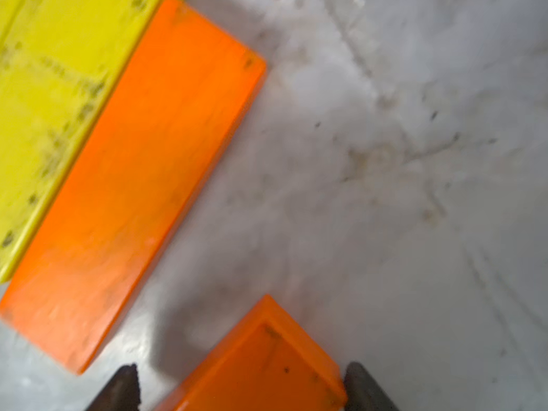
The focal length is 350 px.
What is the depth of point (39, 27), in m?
0.088
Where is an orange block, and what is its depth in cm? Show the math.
Pixel: (187, 86)
Opposite edges: (38, 346), (219, 29)
Size in the image = sqrt((219 - 38)^2 + (346 - 29)^2) = 365 px
True size: about 8.9 cm
Depth = focal length * true size / size in the image = 350 * 8.9 / 365 = 8.5 cm
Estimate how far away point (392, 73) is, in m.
0.092
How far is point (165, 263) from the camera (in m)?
0.102
